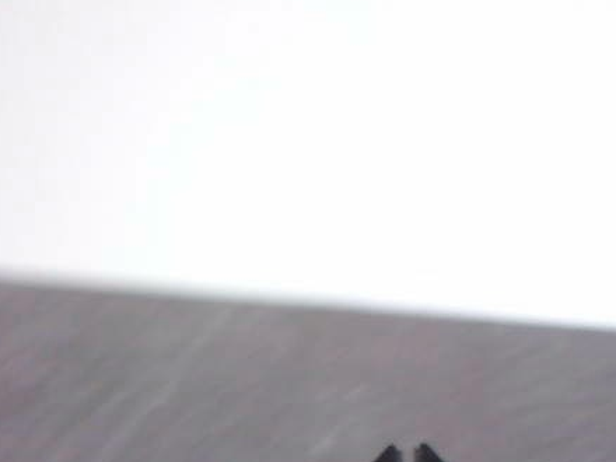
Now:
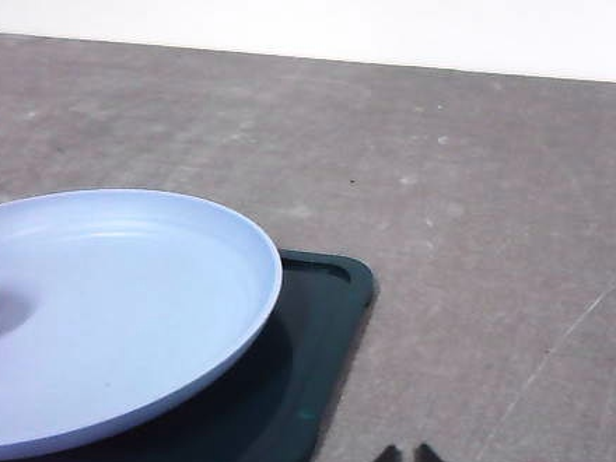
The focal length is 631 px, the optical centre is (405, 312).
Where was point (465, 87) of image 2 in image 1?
[375, 329]
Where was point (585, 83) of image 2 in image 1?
[477, 322]
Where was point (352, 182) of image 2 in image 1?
[276, 448]
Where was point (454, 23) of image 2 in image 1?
[364, 273]
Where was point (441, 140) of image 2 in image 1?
[356, 393]
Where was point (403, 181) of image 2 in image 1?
[323, 444]
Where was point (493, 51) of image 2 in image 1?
[398, 295]
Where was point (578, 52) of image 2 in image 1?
[470, 298]
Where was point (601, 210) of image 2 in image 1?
out of view
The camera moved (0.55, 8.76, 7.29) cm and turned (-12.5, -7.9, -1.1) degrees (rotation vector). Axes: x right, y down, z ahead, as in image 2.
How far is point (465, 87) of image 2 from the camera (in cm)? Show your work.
In image 1: (375, 329)
Lens distortion: small
Without the rotation = (375, 329) rotated by (12.5, 7.9, 1.1) degrees = (464, 190)
Disparity in y = 190 - 87 = 103 px
Pixels from centre = 190 - 312 = -122 px
Depth = (focal length · move down - pixels from centre · move ahead) / disparity = (631 · 8.76 - (-122) · 7.29) / 103 = (5527.56 - (-889.38)) / 103 = 6416.94 / 103 = 62.3 cm
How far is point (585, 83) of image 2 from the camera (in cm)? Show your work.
In image 1: (477, 322)
Lens distortion: small
Without the rotation = (477, 322) rotated by (12.5, 7.9, 1.1) degrees = (571, 183)
Disparity in y = 183 - 83 = 100 px
Pixels from centre = 183 - 312 = -129 px
Depth = (focal length · move down - pixels from centre · move ahead) / disparity = (631 · 8.76 - (-129) · 7.29) / 100 = (5527.56 - (-940.41)) / 100 = 6467.97 / 100 = 64.7 cm
